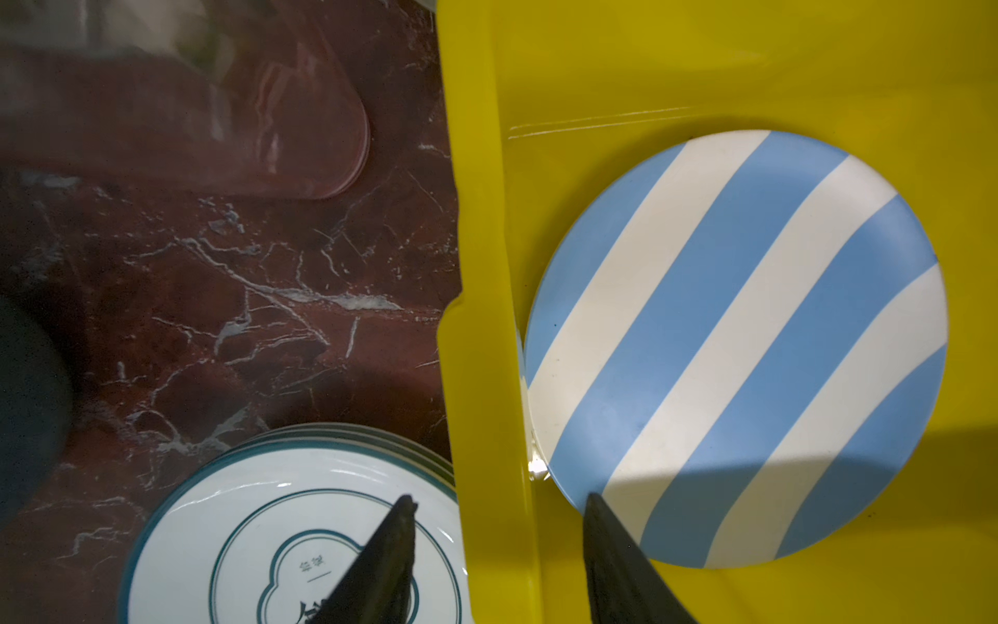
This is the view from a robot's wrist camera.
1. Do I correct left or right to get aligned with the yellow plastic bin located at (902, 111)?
right
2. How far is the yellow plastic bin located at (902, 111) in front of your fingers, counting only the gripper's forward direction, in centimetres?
12.4
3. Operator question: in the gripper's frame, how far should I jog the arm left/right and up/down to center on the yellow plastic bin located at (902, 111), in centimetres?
19.4 to the right, 9.2 up
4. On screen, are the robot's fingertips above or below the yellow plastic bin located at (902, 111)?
below
